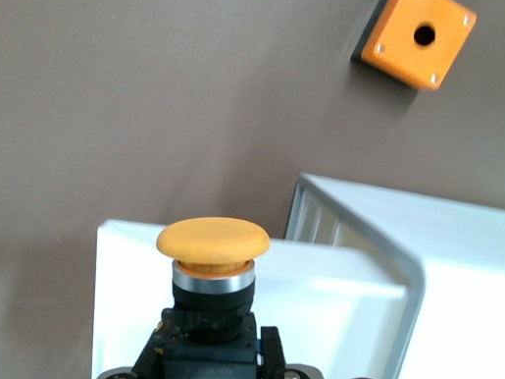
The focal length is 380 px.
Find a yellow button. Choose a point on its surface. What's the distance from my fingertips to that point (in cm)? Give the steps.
Where the fingertips would meet: pixel (214, 347), depth ≈ 16.4 cm
Yellow button: pixel (210, 245), depth ≈ 12.7 cm
Ahead = object depth - fingertip depth = 12.7 - 16.4 = -3.7 cm
Right of the fingertips ≈ 0.1 cm
Down from the fingertips ≈ -4.7 cm
Total distance = √(ahead² + right² + down²) = √((-3.7)² + 0.1² + (-4.7)²) = 6.0 cm
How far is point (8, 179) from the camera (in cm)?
43.2
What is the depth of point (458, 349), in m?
0.20
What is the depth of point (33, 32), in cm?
39.2
